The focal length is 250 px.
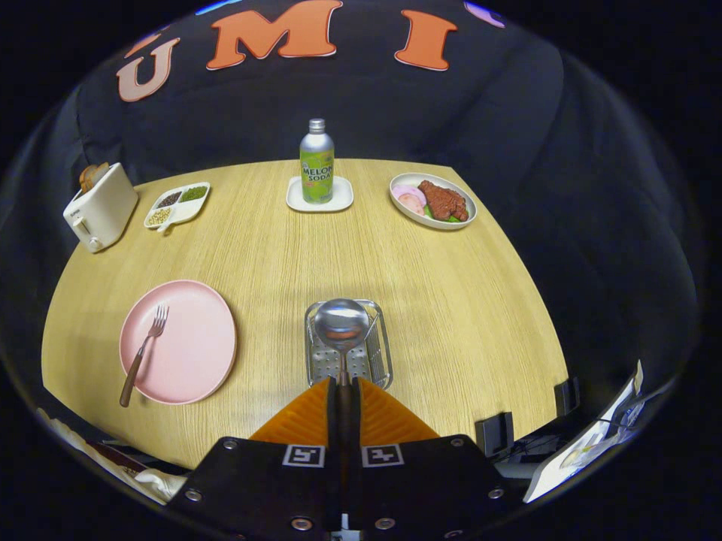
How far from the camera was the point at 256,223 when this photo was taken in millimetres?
418

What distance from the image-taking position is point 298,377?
25.7cm

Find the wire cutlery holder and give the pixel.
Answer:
(347,353)

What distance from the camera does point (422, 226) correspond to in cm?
45.0

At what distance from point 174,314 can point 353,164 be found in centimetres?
56.6

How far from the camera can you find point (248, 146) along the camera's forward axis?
589 millimetres

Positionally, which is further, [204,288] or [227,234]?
[227,234]

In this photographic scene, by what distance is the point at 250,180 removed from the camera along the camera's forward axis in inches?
20.26

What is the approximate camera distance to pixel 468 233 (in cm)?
45.5

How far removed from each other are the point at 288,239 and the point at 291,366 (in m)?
0.238

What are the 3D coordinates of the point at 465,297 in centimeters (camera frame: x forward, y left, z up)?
(35.5, -16.2, -4.5)

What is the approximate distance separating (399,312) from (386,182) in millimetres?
374

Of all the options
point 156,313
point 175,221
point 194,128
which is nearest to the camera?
point 156,313

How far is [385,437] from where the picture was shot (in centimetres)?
7.4

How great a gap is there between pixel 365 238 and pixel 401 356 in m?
0.229

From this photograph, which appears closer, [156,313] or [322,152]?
[156,313]

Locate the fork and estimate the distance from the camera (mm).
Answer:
[143,353], 213 mm

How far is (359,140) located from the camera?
0.633 metres

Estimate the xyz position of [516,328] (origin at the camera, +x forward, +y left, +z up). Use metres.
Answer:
(0.325, -0.249, -0.101)
